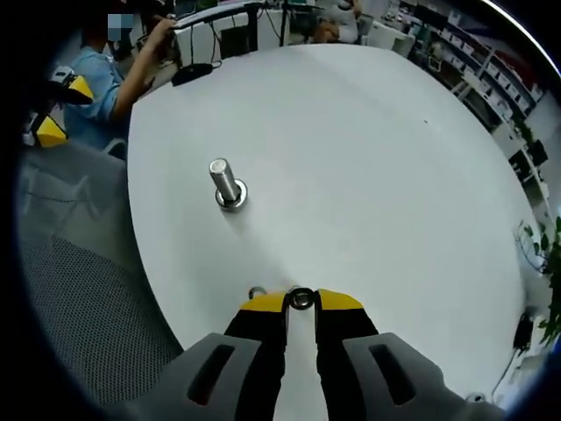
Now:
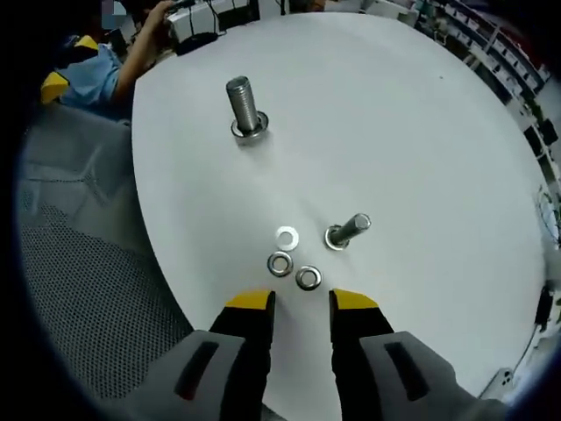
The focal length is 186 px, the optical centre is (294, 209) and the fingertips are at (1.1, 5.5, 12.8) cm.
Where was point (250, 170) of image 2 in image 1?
[232, 233]
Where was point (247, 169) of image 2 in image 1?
[229, 232]
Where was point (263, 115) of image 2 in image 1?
[243, 184]
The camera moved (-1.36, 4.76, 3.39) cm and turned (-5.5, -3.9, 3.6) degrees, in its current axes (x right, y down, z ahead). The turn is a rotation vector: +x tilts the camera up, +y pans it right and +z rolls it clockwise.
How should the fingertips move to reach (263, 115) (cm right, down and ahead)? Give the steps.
Match in image 1: (243, 184)
Lens distortion: too large to triangulate
Depth ≈ 16.1 cm
Right of the camera ≈ -3.0 cm
Down from the camera ≈ -9.1 cm
Offset = (right, down, depth) - fingertips = (-3.0, -9.1, 16.1) - (1.1, 5.5, 12.8) = (-4.1, -14.6, 3.3) cm
If I closed now, would that point be between the fingertips? no
